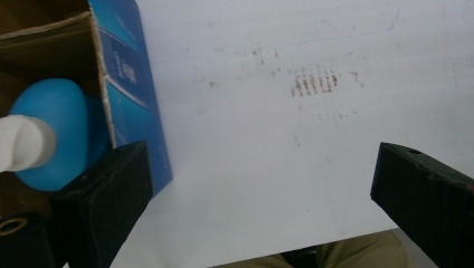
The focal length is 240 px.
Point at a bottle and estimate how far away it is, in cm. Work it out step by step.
Pixel: (53, 134)
Edges: (16, 171), (89, 97)
Size in the image = sqrt((89 - 16)**2 + (171 - 97)**2) = 104 px
Actual size ~ 7.2 cm
Depth = focal length * actual size / size in the image = 240 * 7.2 / 104 = 16.6 cm
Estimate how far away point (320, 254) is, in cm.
51.8
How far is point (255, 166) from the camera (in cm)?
35.0
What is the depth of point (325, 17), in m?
0.356
